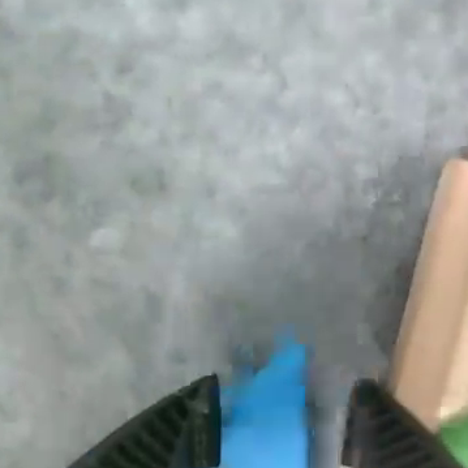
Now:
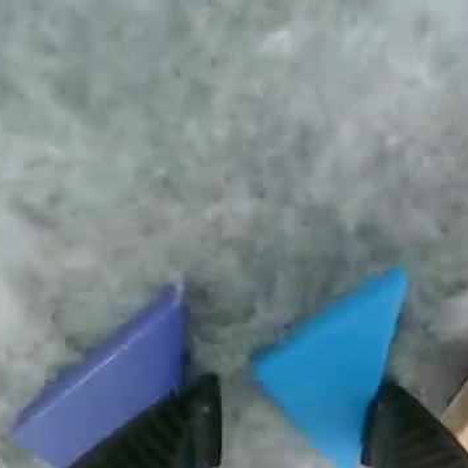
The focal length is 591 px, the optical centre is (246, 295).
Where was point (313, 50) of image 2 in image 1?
[134, 229]
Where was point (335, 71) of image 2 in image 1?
[156, 240]
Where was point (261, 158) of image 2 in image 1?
[124, 317]
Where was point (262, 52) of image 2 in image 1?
[97, 241]
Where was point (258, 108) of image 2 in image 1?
[109, 281]
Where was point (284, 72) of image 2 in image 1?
[118, 250]
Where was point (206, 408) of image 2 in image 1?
on the gripper
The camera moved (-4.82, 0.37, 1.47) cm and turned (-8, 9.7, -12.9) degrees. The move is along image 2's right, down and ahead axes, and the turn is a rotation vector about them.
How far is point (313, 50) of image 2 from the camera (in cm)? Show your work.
Same point in image 1: (134, 229)
Lens distortion: small
With the camera's turn undone = (134, 229) rotated by (8, -9.7, 12.9) degrees = (51, 102)
Disparity in x = 51 - 313 = -262 px
Pixels from centre = 51 - 246 = -195 px
Depth = (focal length * move right - pixels from centre * move ahead) / disparity = (591 * (-4.82) - (-195) * 1.47) / (-262) = (-2848.62 - (-286.65)) / (-262) = -2561.97 / (-262) = 9.8 cm
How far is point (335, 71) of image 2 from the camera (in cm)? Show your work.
Same point in image 1: (156, 240)
Lens distortion: small
With the camera's turn undone = (156, 240) rotated by (8, -9.7, 12.9) degrees = (72, 120)
Disparity in x = 72 - 335 = -263 px
Pixels from centre = 72 - 246 = -174 px
Depth = (focal length * move right - pixels from centre * move ahead) / disparity = (591 * (-4.82) - (-174) * 1.47) / (-263) = (-2848.62 - (-255.78)) / (-263) = -2592.84 / (-263) = 9.9 cm
